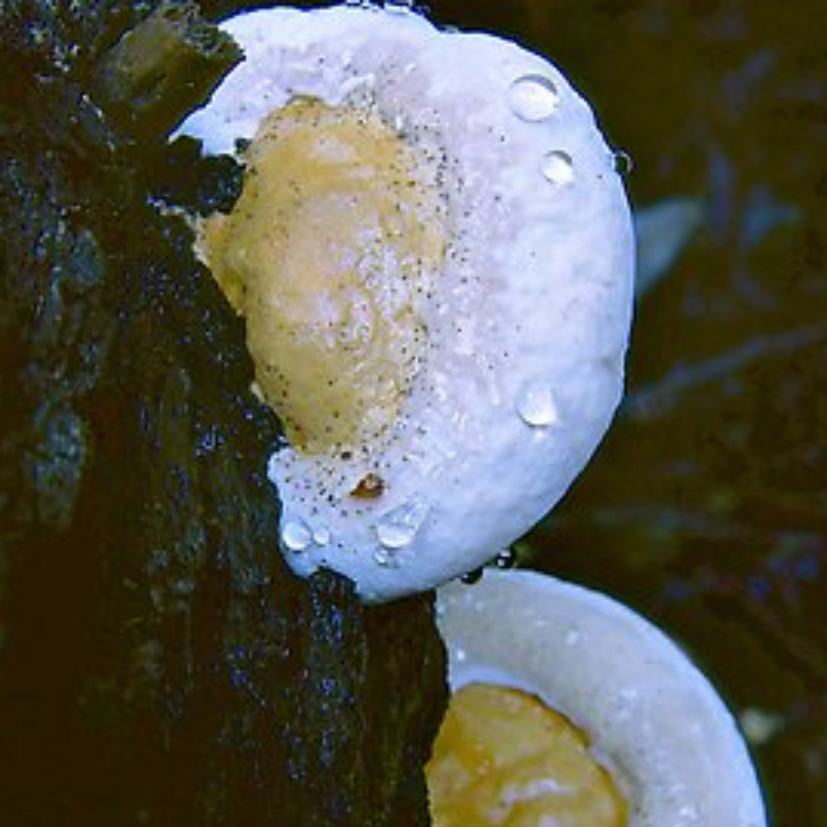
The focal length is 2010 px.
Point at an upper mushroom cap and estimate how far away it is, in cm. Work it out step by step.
Pixel: (419, 281)
Opposite edges: (376, 10), (462, 570)
Size in pixels = √((462 − 376)² + (570 − 10)²) = 567 px
Physical size ≈ 4.9 cm
Depth = focal length × physical size / size in pixels = 2010 × 4.9 / 567 = 17.4 cm
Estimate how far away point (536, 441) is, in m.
0.173
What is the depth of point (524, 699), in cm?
23.2
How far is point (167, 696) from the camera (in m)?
0.172
